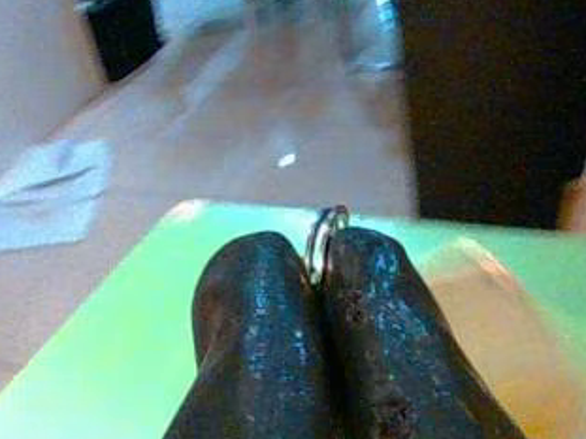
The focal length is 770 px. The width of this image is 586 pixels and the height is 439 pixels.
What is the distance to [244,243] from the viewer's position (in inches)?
3.67

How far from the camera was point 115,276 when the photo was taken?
0.505 meters

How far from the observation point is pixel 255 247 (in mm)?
91

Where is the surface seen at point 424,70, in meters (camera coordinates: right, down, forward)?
(0.151, -0.170, 0.887)

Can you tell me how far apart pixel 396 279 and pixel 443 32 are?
82.0 cm

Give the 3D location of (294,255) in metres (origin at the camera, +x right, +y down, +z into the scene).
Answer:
(0.000, 0.004, 0.091)

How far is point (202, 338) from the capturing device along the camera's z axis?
0.081 metres

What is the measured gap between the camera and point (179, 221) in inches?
21.46

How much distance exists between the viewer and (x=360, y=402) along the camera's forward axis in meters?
0.068

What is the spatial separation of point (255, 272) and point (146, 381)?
0.355 m

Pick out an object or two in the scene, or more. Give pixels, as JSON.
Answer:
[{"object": "small metal ring", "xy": [325, 221]}]

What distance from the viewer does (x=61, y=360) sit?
1.458ft

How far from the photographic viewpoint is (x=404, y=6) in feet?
2.832
